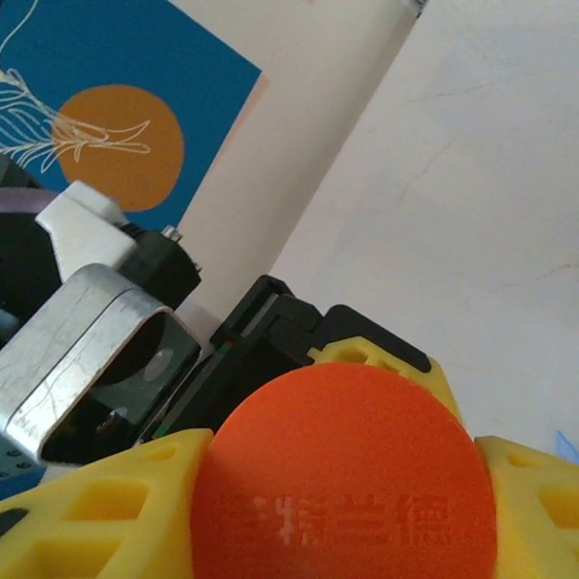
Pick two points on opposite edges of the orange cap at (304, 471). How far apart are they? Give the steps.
True span ≈ 4.4 cm
Edges: (200, 471), (485, 471)
Apparent span = 485 - 200 = 285 px
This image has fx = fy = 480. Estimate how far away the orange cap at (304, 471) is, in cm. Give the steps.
Depth = focal length · true span / apparent span = 480 · 4.4 / 285 = 7.4 cm
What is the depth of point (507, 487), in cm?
7.0
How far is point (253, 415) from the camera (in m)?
0.077
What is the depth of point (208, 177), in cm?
67.3
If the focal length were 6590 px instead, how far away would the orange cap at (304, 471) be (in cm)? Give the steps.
Depth = focal length · true span / apparent span = 6590 · 4.4 / 285 = 101.7 cm
